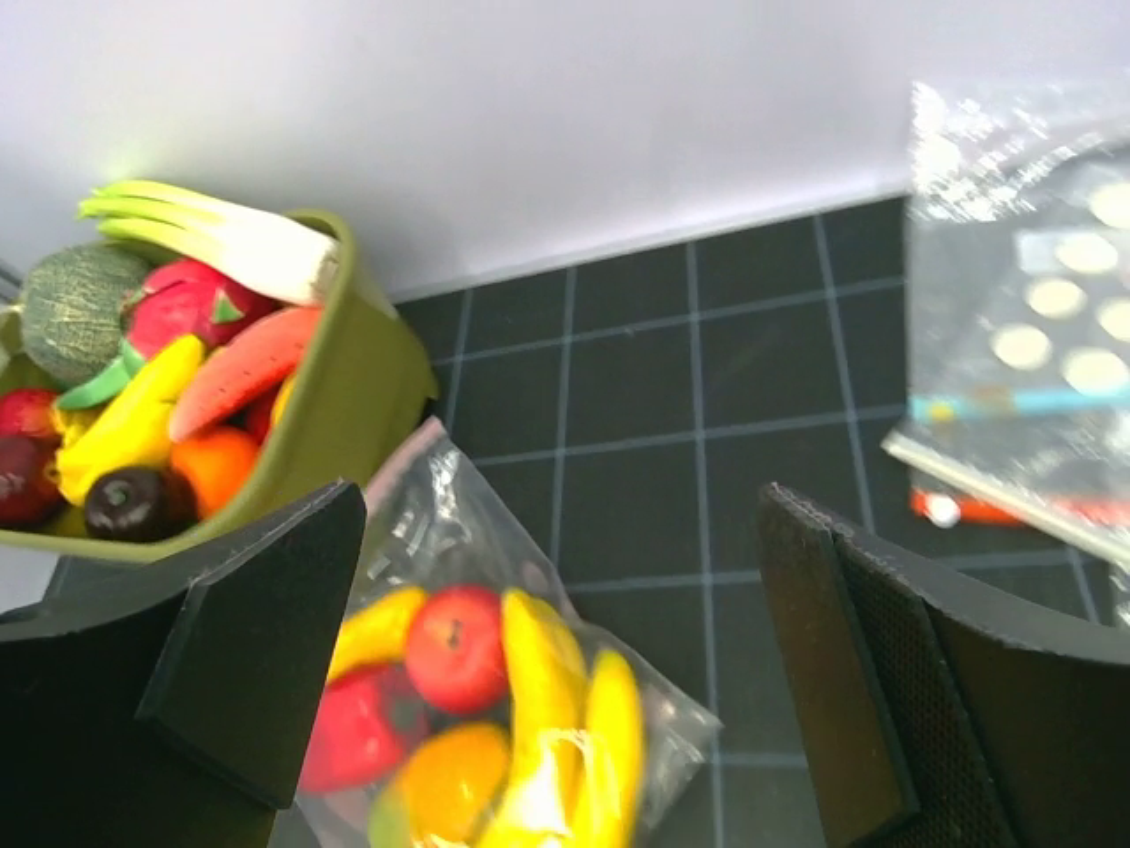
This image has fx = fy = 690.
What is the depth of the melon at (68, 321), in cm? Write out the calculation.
Physical size ≈ 11.6 cm
Opposite edges: (47, 373), (101, 242)
Apparent size = √((101 - 47)² + (373 - 242)²) = 142 px
Distance from the camera = focal length · physical size / apparent size = 690 · 11.6 / 142 = 56.4 cm
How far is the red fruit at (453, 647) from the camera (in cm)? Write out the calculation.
Physical size ≈ 7.6 cm
Opposite edges: (448, 588), (460, 715)
Apparent size = √((460 - 448)² + (715 - 588)²) = 128 px
Distance from the camera = focal length · physical size / apparent size = 690 · 7.6 / 128 = 41.0 cm
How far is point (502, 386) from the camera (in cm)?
59.2
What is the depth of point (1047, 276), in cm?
44.8
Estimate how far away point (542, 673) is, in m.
0.391
